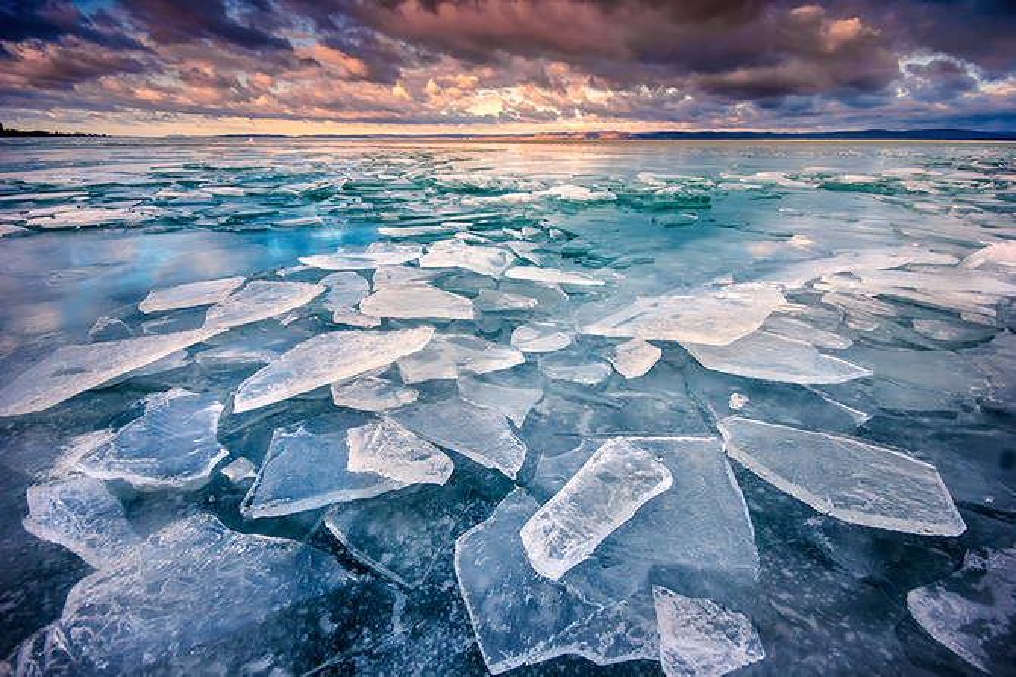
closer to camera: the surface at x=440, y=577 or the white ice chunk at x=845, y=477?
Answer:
surface at x=440, y=577
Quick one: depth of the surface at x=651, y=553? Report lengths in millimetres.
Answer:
901
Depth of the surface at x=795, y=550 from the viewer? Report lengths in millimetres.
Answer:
914
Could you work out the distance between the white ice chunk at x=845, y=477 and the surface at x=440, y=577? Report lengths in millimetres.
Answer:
859
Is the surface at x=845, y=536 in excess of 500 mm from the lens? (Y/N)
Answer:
Y
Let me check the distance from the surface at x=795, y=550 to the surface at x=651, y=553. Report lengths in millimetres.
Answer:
275
